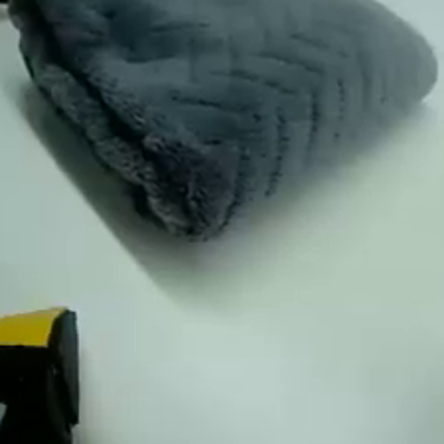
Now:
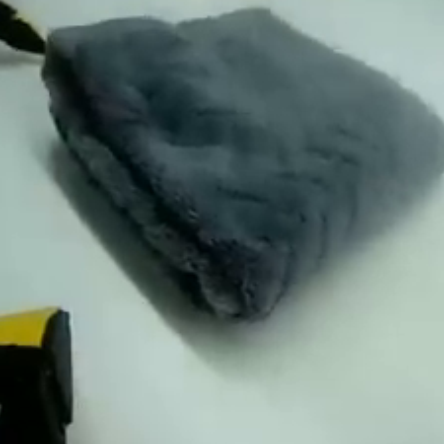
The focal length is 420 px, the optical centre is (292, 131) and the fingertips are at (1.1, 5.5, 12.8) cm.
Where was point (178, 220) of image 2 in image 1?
[127, 130]
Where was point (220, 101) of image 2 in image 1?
[178, 17]
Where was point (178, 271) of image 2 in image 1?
[128, 183]
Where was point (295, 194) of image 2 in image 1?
[249, 95]
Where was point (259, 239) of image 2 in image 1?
[207, 142]
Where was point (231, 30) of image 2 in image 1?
out of view
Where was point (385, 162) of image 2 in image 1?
[355, 70]
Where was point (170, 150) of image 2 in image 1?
[126, 67]
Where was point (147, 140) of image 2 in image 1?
[104, 58]
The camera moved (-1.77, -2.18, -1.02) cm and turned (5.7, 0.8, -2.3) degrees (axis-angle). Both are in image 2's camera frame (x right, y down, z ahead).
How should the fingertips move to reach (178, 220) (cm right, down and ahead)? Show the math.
Match in image 1: (127, 130)
Lens distortion: large, but it has little effect on this depth
Without the rotation = (127, 130) rotated by (-5.7, -0.8, 2.3) degrees = (119, 165)
Shift in x = 119 - 178 = -59 px
Pixels from centre = 119 - 292 = -173 px
Depth = (focal length · move right - pixels from centre · move ahead) / shift = (420 · (-1.77) - (-173) · (-1.02)) / (-59) = (-743.4 - 176.46) / (-59) = -919.86 / (-59) = 15.6 cm
Right of the camera ≈ -4.4 cm
Down from the camera ≈ 3.4 cm
From the fingertips = (right, down, depth) - fingertips = (-4.4, 3.4, 15.6) - (1.1, 5.5, 12.8) = (-5.5, -2.1, 2.8) cm
Between the fingers? no
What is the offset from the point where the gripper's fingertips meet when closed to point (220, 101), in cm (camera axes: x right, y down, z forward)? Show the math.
Match in image 1: (178, 17)
Lens distortion: too large to triangulate
Depth ≈ 19.0 cm
Right of the camera = (x - centre x) · depth / focal length = (220 - 292) · 19.0 / 420 = -3.3 cm
Down from the camera = (y - centre y) · depth / focal length = (101 - 131) · 19.0 / 420 = -1.4 cm
From the fingertips = (right, down, depth) - fingertips = (-3.3, -1.4, 19.0) - (1.1, 5.5, 12.8) = (-4.4, -6.9, 6.2) cm
Between the fingers? no
